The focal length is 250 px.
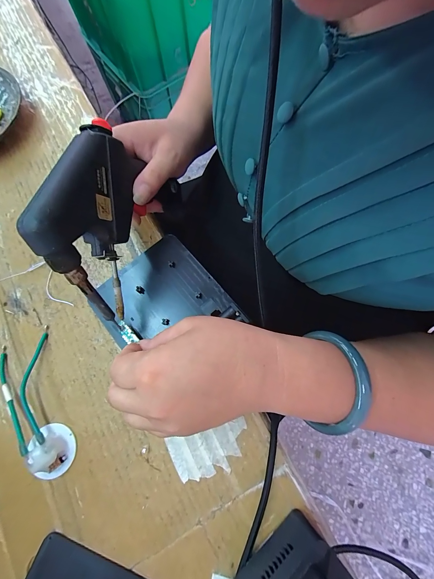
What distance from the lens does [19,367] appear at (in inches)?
9.59

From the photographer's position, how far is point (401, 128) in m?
0.126

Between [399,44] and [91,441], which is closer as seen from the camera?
[399,44]

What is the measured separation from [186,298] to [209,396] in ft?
0.396

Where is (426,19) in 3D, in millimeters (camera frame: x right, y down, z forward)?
(95, -123, 114)

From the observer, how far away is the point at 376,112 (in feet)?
0.437

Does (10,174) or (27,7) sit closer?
(10,174)

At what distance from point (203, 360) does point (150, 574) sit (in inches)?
7.32

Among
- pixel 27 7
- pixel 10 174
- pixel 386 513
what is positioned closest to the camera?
pixel 10 174

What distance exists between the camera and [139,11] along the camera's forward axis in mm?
692

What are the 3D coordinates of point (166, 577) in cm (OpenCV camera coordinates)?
(-3.9, 22.1, 19.4)

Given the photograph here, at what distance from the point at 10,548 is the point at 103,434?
10.6 cm

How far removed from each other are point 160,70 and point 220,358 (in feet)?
3.464

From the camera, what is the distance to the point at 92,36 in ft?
2.979

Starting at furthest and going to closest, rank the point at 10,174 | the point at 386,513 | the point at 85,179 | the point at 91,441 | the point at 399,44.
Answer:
the point at 386,513
the point at 10,174
the point at 91,441
the point at 85,179
the point at 399,44

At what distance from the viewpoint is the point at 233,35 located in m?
0.186

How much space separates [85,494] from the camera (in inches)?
8.36

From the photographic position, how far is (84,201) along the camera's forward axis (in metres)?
0.171

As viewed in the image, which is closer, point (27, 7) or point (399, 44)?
point (399, 44)

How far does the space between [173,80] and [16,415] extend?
43.15 inches

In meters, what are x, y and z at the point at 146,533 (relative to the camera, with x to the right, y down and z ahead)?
(-0.057, 0.196, 0.202)

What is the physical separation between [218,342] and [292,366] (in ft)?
0.161

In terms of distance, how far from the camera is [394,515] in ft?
2.610
